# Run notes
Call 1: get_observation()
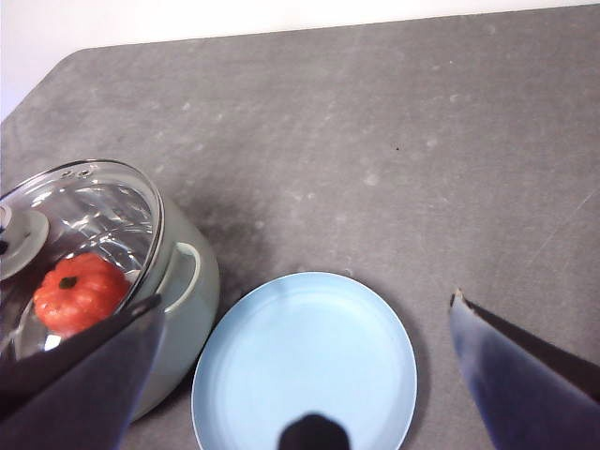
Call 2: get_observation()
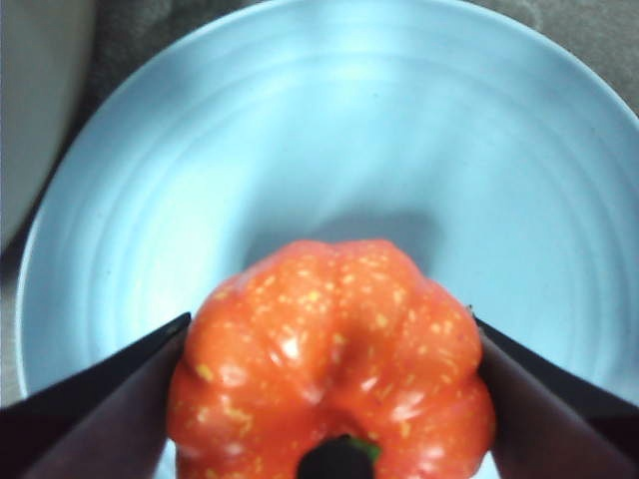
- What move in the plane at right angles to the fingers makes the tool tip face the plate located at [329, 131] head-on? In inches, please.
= right: 0, up: 2
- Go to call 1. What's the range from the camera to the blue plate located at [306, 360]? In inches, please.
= 16
